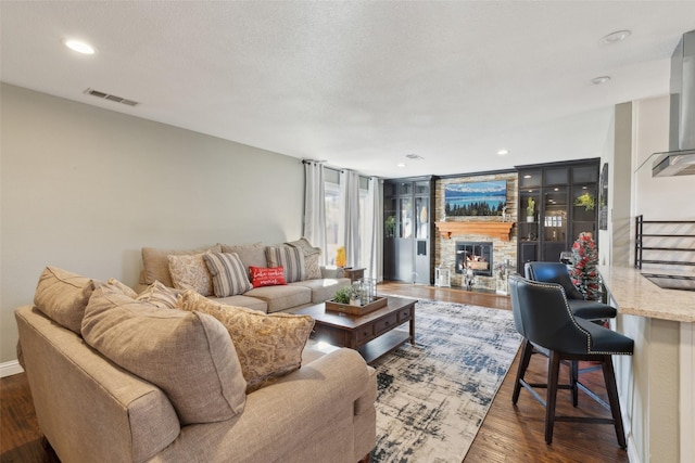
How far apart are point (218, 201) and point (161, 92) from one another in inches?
65.4

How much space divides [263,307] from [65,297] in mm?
2083

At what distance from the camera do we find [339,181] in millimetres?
6383

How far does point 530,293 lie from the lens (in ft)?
6.39

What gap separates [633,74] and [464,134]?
1726mm

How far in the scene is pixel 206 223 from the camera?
411 centimetres

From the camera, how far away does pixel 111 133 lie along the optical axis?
3262 millimetres

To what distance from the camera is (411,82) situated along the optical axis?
8.38 ft

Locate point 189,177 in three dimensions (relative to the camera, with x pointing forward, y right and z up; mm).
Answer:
(3920, -1941, 667)

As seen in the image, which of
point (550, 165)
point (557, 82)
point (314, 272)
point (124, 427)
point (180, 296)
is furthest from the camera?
point (550, 165)

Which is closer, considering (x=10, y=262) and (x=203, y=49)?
(x=203, y=49)

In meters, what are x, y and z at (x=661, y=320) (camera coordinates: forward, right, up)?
(1.41, 1.39, -0.39)

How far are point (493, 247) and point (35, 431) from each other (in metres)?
6.82

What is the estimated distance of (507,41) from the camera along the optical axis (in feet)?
6.51

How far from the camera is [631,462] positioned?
175cm

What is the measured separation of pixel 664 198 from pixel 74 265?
5367 mm

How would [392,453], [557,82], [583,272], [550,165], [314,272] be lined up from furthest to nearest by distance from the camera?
[550,165]
[314,272]
[583,272]
[557,82]
[392,453]

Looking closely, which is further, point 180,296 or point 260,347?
point 180,296

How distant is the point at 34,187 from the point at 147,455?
10.2 ft

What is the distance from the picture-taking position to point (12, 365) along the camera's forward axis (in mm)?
2754

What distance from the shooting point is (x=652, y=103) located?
2.83 metres

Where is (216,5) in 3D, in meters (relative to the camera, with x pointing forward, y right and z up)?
(1.70, -0.70, 1.20)

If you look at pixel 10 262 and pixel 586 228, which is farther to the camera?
pixel 586 228
